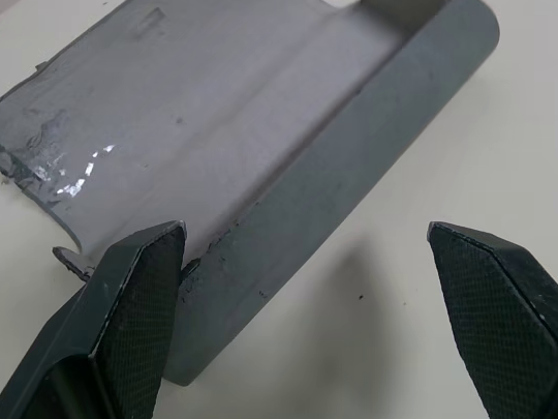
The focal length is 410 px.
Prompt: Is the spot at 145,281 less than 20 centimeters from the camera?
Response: Yes

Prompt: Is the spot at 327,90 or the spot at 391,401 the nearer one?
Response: The spot at 391,401, it seems.

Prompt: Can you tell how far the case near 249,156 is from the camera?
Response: 14.5 centimeters or so.

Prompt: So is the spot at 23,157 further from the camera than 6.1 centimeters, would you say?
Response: Yes

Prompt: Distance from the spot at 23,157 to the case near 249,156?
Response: Somewhere around 8.0 centimeters.

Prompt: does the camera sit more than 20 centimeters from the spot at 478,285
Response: No

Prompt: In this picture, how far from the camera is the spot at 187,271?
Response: Maybe 9.9 centimeters.

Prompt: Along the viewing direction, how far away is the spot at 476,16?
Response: Roughly 12.9 centimeters from the viewpoint.

